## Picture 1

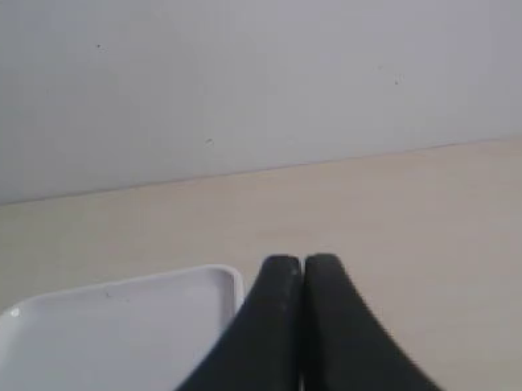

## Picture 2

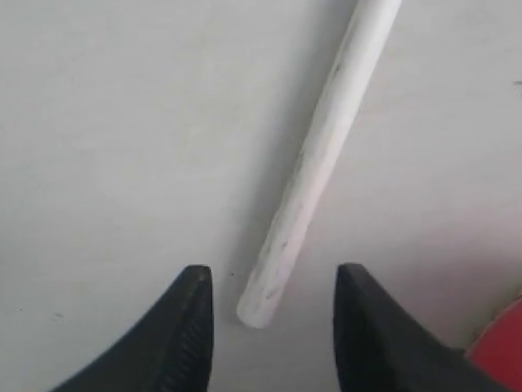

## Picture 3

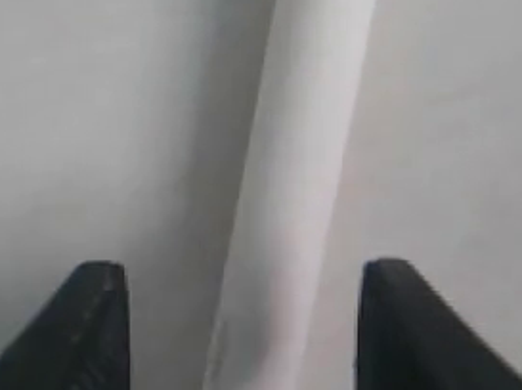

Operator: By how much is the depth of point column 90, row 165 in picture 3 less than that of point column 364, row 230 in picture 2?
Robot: 4.7 cm
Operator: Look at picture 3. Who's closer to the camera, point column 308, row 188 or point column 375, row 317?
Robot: point column 375, row 317
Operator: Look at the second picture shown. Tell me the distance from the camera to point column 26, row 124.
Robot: 21.4 cm
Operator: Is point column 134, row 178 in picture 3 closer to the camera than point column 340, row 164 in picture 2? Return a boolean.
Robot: true
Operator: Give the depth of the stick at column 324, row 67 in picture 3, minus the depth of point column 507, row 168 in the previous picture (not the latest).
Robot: -5.3 cm
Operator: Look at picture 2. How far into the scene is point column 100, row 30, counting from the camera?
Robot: 20.2 cm
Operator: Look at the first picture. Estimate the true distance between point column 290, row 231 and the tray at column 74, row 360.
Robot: 20.4 cm
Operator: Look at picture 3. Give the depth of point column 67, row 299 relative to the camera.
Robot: 10.5 cm
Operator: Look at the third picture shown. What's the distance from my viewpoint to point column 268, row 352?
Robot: 14.8 cm
